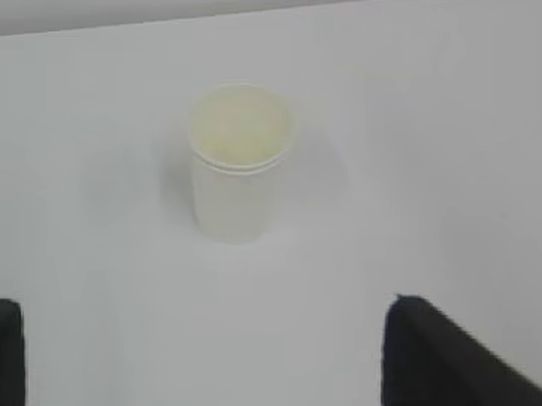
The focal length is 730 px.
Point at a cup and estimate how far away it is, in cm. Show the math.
Position in the image: (239, 124)
Opposite edges: (241, 84), (241, 242)
Span in the image = 242 - 84 = 158 px
Physical span ≈ 10.3 cm
Depth = focal length × physical span / span in the image = 730 × 10.3 / 158 = 47.6 cm
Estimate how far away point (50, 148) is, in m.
0.543
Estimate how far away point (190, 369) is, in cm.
42.2
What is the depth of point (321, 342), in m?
0.434
